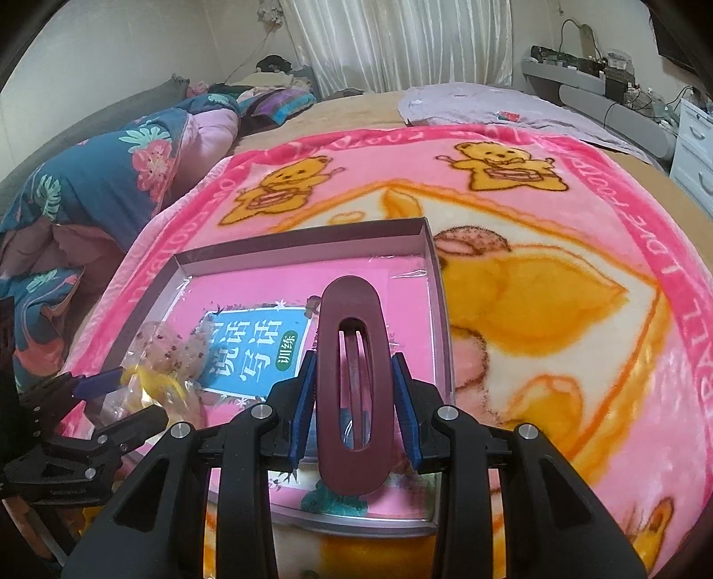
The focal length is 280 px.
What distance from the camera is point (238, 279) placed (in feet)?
0.920

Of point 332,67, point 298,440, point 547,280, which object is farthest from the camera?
point 332,67

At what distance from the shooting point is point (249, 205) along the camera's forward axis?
419 mm

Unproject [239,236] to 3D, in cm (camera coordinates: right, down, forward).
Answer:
(-15.9, -7.8, 35.2)

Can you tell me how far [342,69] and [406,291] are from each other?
2.656 metres

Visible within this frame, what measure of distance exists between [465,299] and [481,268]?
0.132ft

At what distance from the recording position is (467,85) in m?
1.077

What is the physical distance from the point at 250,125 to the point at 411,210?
109.3 centimetres

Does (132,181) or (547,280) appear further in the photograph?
(132,181)

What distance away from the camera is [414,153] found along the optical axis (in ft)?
1.398

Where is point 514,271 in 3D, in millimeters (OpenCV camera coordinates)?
(143, -19, 212)

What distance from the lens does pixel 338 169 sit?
1.439ft

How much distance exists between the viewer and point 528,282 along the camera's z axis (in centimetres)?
19.9

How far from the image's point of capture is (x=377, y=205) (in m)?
0.327

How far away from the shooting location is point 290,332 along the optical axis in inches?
8.29

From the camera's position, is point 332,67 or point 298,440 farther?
point 332,67

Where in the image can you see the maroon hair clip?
(354, 379)

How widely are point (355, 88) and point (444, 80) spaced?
83.6 centimetres
